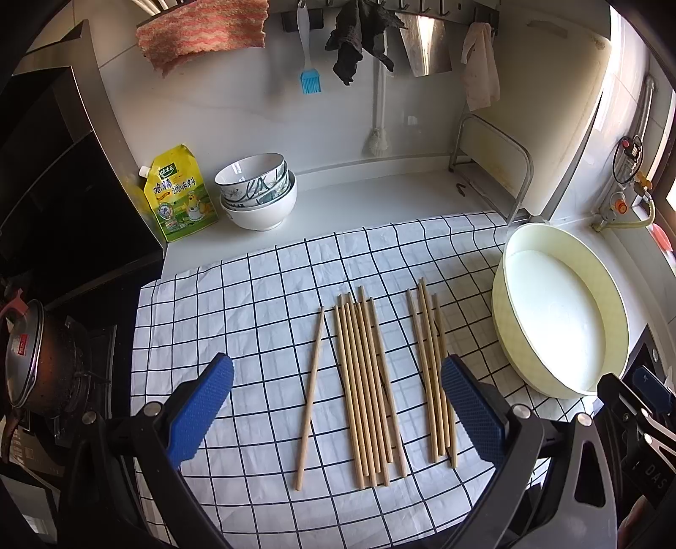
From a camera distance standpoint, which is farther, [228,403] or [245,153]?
[245,153]

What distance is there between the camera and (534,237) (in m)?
0.346

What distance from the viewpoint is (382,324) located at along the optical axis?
33.8cm

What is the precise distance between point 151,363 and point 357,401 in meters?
0.307

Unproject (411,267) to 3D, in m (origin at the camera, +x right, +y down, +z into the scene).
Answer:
(0.115, -0.025, 0.388)

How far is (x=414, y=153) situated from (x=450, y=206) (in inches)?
5.88

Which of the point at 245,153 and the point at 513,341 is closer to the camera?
the point at 513,341

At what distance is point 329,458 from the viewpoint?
243 mm

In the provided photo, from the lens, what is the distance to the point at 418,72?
0.330 meters

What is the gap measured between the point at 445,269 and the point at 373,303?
0.135 metres

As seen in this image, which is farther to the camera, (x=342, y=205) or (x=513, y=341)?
(x=342, y=205)

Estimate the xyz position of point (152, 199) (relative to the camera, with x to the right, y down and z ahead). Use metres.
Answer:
(-0.361, -0.162, 0.392)

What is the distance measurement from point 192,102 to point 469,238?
53.5 centimetres

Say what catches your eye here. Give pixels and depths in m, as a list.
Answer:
- yellow seasoning pouch [179,192]: 0.411 m
- white checked cloth [253,295]: 0.369 m
- pale kitchen counter [372,194]: 0.501 m
- wooden chopsticks [365,388]: 0.287 m

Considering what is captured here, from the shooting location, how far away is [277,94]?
34.7 cm

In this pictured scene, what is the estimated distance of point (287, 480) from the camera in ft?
0.743

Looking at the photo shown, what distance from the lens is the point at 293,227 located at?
45.5 cm

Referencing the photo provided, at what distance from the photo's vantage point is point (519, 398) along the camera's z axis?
0.258m
